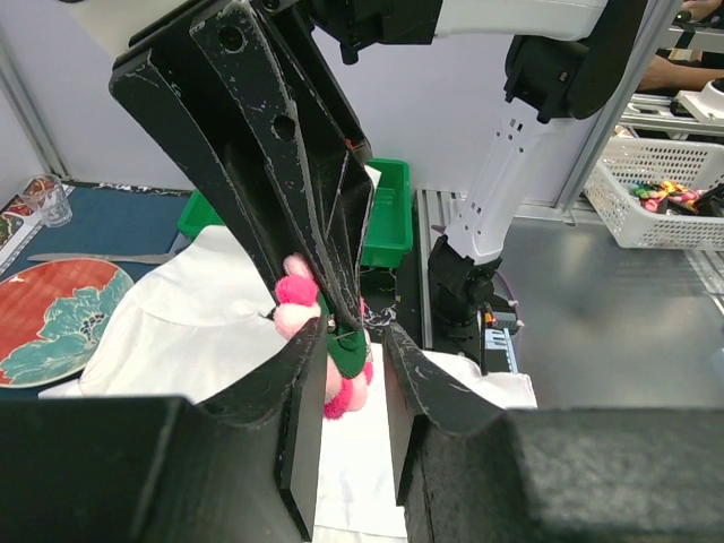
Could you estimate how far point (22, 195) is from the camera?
79.4 cm.
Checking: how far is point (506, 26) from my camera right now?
32.5 cm.
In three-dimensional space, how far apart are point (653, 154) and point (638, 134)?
27.7 cm.
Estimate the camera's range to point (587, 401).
59.7 cm.
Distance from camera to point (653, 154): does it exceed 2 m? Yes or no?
No.
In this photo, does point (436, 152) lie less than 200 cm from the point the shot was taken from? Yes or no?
Yes.
